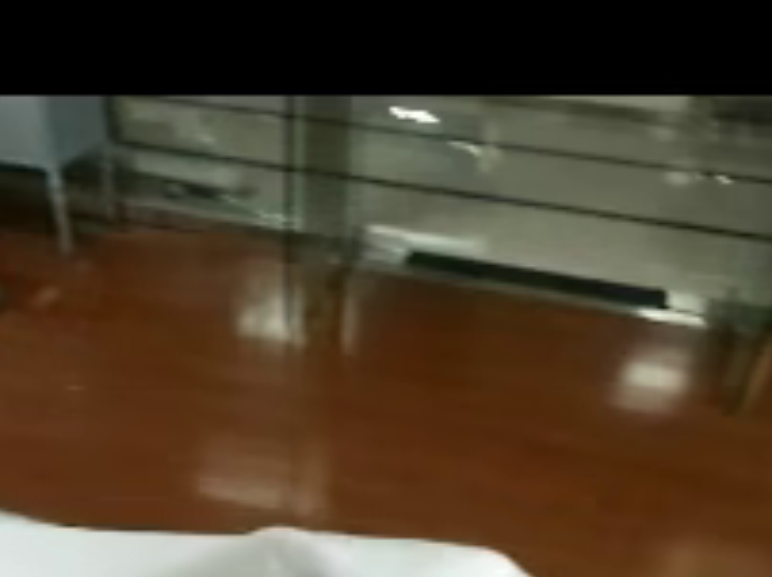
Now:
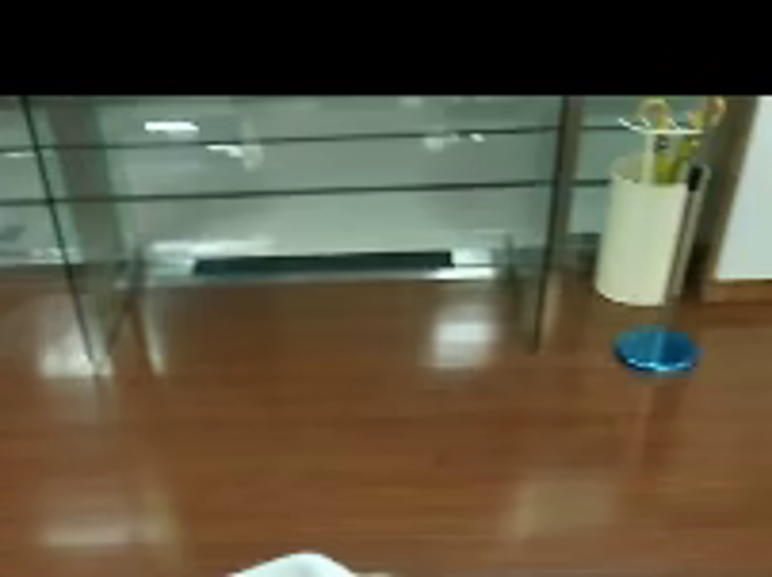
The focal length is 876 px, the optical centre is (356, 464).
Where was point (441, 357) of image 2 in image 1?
[629, 397]
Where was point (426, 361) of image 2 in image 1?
[612, 397]
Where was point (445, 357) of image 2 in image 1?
[633, 397]
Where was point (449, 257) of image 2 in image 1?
[663, 298]
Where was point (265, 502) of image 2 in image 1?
[414, 506]
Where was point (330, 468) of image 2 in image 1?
[488, 486]
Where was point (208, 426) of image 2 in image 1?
[375, 415]
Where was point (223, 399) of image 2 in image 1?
[396, 391]
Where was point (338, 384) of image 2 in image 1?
[516, 401]
